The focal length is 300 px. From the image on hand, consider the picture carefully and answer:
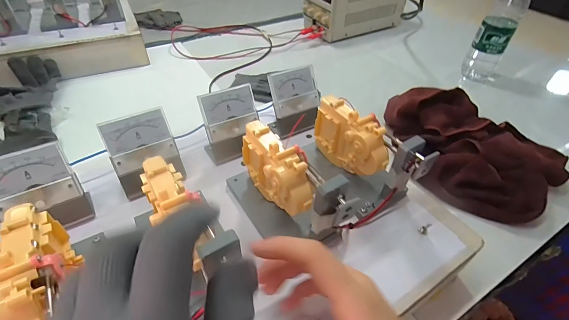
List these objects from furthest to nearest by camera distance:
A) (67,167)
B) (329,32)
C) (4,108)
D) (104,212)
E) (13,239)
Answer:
(329,32), (4,108), (104,212), (67,167), (13,239)

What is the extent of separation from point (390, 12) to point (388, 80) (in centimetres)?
27.8

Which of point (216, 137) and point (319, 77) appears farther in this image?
point (319, 77)

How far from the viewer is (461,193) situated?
419 millimetres

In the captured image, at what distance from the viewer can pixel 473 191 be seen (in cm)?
41.6

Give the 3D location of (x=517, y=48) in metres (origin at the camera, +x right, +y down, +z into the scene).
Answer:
(0.823, -0.395, 1.070)

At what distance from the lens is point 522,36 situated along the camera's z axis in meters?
1.043

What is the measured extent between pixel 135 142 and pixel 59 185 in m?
0.076

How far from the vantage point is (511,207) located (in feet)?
1.292

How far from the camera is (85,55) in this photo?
60.4 centimetres

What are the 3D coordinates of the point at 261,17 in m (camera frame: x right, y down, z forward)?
(-0.106, -0.650, 1.372)

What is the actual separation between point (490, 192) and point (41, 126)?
0.681 m

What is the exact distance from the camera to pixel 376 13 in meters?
0.800

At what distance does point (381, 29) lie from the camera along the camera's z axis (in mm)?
838

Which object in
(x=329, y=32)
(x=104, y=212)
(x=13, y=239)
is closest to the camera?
(x=13, y=239)

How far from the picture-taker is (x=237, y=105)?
0.354 m

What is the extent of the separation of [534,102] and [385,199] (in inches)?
22.19

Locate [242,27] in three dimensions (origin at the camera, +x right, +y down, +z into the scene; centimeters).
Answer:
(-11.6, -36.4, 82.5)

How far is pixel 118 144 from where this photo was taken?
0.300 meters

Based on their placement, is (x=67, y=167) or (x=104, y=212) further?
(x=104, y=212)

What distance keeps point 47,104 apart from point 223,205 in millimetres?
433

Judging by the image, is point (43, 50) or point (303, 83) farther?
point (43, 50)

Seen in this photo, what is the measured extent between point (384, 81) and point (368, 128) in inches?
16.84
